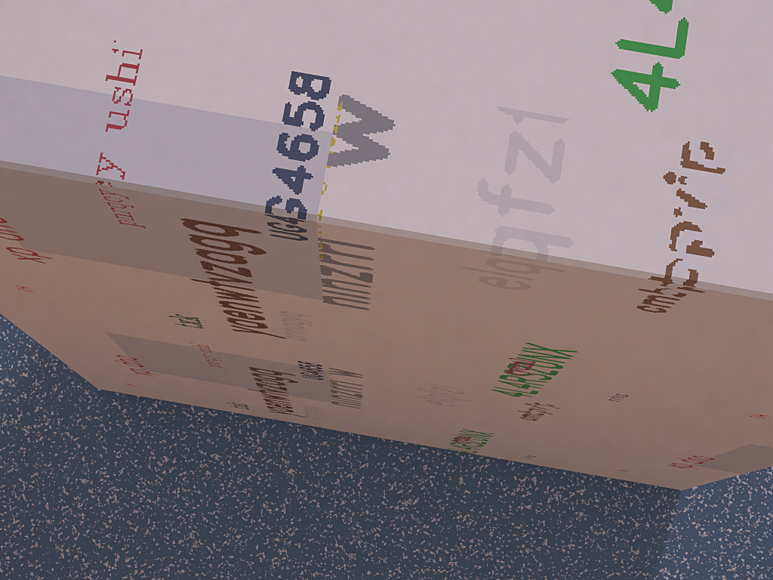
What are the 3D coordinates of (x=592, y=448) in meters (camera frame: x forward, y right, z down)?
(0.415, 0.057, 0.044)

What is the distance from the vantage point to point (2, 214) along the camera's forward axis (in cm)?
23.8

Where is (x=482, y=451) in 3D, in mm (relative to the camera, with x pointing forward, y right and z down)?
(475, 31, 51)

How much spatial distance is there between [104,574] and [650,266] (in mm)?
316

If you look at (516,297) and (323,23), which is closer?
(323,23)

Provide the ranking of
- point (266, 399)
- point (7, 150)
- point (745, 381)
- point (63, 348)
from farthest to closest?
1. point (266, 399)
2. point (63, 348)
3. point (745, 381)
4. point (7, 150)

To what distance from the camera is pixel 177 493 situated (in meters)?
0.485

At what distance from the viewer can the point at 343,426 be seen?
1.553 ft

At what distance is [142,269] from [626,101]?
9.8cm

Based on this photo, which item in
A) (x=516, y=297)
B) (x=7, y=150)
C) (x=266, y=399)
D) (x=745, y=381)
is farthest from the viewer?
(x=266, y=399)

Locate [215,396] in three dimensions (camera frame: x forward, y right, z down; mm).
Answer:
(450, -52, 32)

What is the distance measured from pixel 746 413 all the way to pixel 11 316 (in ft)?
0.561

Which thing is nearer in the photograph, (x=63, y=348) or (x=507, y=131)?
(x=507, y=131)

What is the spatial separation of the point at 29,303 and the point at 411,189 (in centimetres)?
14.7

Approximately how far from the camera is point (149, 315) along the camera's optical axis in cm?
31.6

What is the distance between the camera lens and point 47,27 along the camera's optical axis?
210 mm

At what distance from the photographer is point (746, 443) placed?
1.156ft

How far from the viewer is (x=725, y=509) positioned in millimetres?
489

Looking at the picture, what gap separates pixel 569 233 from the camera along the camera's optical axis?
0.206 meters

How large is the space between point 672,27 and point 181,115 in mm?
71

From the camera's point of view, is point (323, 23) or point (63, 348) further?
point (63, 348)

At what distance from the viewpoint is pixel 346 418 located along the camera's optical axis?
448 mm
